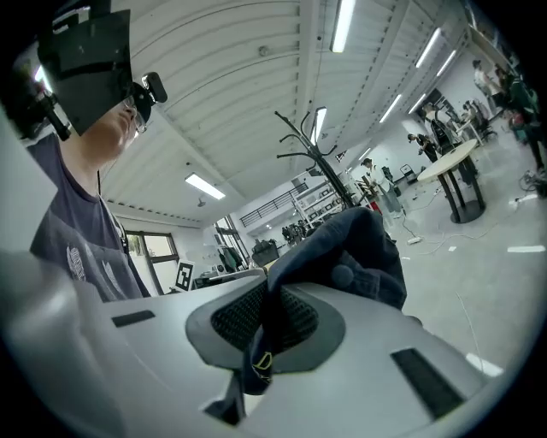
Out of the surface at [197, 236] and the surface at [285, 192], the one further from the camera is the surface at [285, 192].
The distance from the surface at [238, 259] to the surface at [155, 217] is 3.1 meters.
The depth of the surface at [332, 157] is 4.2 meters.
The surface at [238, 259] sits 4.6 meters from the camera.
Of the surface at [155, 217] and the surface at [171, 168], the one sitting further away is the surface at [155, 217].
